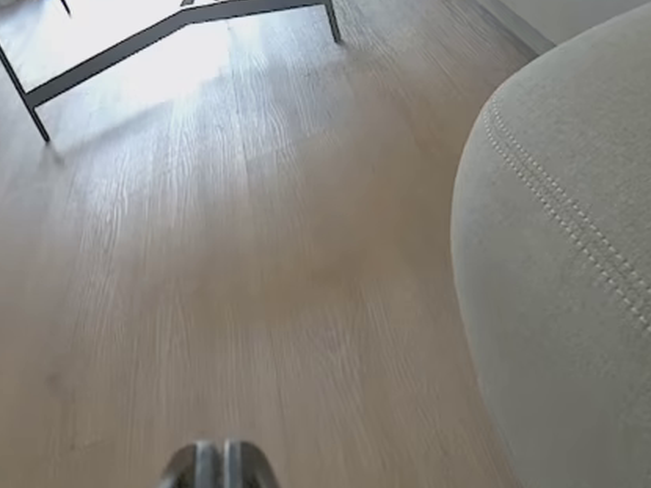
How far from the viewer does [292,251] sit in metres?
1.06

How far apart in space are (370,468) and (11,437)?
1.591 feet

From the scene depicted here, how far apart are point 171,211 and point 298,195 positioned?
23.8 cm

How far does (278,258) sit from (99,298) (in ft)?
0.94

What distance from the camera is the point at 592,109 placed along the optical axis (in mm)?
416

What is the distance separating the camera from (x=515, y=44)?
135.9cm

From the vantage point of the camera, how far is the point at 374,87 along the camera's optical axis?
141.1cm

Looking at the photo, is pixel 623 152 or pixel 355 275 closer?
pixel 623 152

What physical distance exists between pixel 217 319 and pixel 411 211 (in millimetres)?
290

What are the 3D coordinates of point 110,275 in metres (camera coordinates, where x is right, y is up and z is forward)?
(-0.335, -0.048, 1.182)

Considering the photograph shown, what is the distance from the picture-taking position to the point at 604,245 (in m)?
0.34

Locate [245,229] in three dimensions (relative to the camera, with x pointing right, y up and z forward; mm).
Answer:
(-119, 20, 1151)

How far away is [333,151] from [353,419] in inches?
23.06

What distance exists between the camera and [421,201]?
1059 mm

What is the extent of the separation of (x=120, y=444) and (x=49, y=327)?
338mm

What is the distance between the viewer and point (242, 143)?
1.41 m

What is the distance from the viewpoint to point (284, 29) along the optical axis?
72.13 inches

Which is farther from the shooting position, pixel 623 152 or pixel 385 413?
pixel 385 413

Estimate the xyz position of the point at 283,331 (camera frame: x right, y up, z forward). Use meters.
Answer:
(-0.051, -0.105, 0.920)

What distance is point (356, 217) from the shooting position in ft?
3.54
